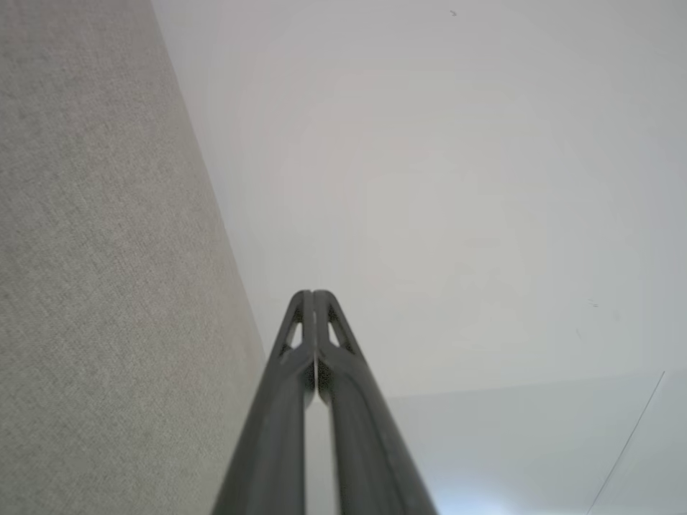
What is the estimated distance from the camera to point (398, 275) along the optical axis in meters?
0.632

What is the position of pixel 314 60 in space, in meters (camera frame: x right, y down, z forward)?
(-0.039, -0.269, 0.467)

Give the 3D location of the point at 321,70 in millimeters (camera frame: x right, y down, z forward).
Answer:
(-30, -258, 473)

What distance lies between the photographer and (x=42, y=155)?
0.162 meters

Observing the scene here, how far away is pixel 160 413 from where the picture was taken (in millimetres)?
233

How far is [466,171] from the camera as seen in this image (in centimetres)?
54.1

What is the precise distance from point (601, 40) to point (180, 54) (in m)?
0.550

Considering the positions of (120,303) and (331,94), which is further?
(331,94)

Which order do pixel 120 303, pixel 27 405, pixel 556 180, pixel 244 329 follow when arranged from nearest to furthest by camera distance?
pixel 27 405, pixel 120 303, pixel 244 329, pixel 556 180

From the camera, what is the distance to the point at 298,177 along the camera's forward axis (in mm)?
546

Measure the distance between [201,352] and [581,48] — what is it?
1.831ft

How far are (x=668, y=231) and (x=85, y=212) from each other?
770 millimetres

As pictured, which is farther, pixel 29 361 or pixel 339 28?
pixel 339 28

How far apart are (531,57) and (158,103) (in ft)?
1.476

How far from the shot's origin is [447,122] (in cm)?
50.6

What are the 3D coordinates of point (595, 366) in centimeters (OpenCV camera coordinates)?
(49.8, 21.6, 73.2)

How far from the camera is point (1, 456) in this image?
13.0 centimetres

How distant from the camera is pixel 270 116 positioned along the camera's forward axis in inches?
19.83

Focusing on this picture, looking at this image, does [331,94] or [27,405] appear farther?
[331,94]

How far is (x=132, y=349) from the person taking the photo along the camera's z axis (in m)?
0.212

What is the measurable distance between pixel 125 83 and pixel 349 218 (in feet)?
1.252

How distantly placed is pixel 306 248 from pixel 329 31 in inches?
12.82

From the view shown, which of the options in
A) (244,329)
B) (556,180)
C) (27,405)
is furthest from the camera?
(556,180)
